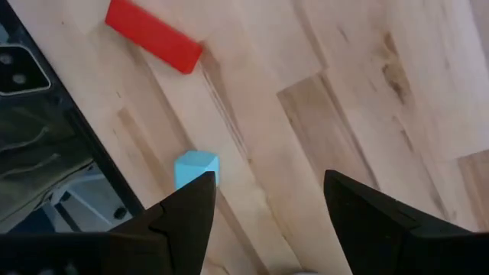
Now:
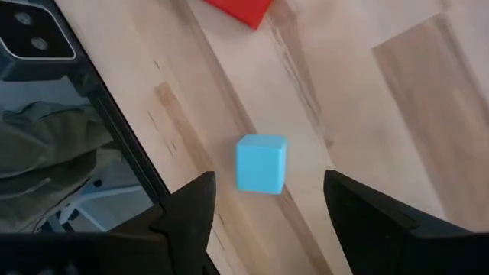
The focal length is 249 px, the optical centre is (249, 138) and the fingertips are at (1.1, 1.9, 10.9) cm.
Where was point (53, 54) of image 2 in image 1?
[31, 86]
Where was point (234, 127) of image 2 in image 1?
[178, 144]
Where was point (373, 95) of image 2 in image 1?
[279, 127]
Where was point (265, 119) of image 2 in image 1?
[202, 139]
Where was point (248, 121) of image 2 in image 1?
[189, 140]
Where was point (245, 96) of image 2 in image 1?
[186, 121]
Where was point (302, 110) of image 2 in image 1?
[227, 133]
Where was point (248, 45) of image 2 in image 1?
[185, 83]
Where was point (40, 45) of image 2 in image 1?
[20, 79]
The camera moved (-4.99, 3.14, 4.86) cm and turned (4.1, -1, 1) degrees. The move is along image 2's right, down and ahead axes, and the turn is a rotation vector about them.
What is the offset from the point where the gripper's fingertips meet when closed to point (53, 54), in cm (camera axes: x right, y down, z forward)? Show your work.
In image 1: (31, 86)
Lens distortion: small
With the camera's turn undone = (31, 86) rotated by (-4.1, 1, -1) degrees = (40, 109)
Parallax in y = 109 - 54 = 55 px
Pixels from centre = 109 - 138 = -29 px
Depth = (focal length × move down - pixels from centre × move ahead) / parallax = (249 × 3.14 - (-29) × 4.86) / 55 = (781.86 - (-140.94)) / 55 = 922.8 / 55 = 16.8 cm
Right of the camera ≈ -13.5 cm
Down from the camera ≈ -5.8 cm
Offset = (right, down, depth) - fingertips = (-13.5, -5.8, 16.8) - (1.1, 1.9, 10.9) = (-14.6, -7.7, 5.9) cm
Between the fingers? no
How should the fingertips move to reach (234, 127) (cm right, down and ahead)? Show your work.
In image 1: (178, 144)
Lens distortion: small
With the camera's turn undone = (178, 144) rotated by (-4.1, 1, -1) degrees = (183, 163)
Parallax in x = 183 - 234 = -51 px
Pixels from centre = 183 - 249 = -66 px
Depth = (focal length × move right - pixels from centre × move ahead) / parallax = (249 × (-4.99) - (-66) × 4.86) / (-51) = (-1242.51 - (-320.76)) / (-51) = -921.75 / (-51) = 18.1 cm
Right of the camera = (x - centre x) × depth / focal length = (234 - 249) × 18.1 / 249 = -1.1 cm
Down from the camera = (y - centre y) × depth / focal length = (127 - 138) × 18.1 / 249 = -0.8 cm
Offset = (right, down, depth) - fingertips = (-1.1, -0.8, 18.1) - (1.1, 1.9, 10.9) = (-2.2, -2.7, 7.2) cm
Between the fingers? no
